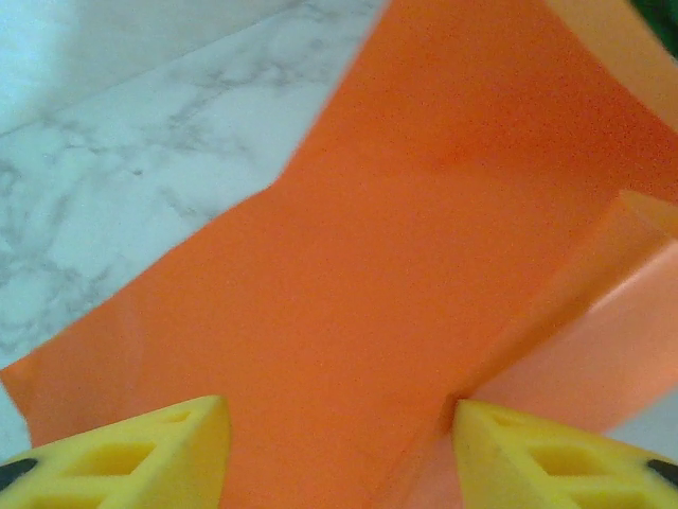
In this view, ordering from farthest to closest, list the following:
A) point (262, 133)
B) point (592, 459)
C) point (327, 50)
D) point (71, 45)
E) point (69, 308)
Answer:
1. point (69, 308)
2. point (71, 45)
3. point (262, 133)
4. point (327, 50)
5. point (592, 459)

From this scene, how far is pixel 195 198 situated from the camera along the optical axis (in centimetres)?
32.8

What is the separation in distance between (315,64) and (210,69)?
0.100m

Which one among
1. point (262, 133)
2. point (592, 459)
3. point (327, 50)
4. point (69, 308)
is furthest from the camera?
point (69, 308)

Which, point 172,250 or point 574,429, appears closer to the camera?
point 574,429

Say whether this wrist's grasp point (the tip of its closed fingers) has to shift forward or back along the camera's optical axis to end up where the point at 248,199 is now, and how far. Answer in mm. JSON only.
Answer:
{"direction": "forward", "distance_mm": 203}

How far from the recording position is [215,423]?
0.086m

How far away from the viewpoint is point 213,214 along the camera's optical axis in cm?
31.8

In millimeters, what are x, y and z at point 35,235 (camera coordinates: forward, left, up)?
(441, 324, 24)

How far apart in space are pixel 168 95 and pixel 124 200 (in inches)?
3.96

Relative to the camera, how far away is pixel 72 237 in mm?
407

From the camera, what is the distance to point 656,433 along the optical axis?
0.603 ft

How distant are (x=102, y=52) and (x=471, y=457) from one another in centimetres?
39.8

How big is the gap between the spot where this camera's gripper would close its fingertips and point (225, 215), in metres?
0.239

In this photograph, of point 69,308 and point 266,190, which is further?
point 69,308

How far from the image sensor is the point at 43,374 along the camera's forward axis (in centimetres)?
38.4

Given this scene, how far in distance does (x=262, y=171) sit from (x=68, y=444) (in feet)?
0.810

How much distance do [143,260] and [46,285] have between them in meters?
0.155

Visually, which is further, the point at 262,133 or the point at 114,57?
the point at 114,57

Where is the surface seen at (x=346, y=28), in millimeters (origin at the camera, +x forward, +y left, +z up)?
(271, -5, 150)

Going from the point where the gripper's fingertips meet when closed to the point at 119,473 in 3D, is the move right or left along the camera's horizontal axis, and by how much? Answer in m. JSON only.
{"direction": "left", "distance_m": 0.040}

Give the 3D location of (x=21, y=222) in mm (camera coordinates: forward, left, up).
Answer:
(457, 351, 40)

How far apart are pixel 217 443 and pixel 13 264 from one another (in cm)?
50.4

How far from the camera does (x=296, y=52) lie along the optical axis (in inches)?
11.39

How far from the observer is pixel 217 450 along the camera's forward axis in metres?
0.088

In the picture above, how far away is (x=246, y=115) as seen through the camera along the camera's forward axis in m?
0.307

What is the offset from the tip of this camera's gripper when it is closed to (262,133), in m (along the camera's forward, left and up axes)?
(0.206, 0.056, 0.126)
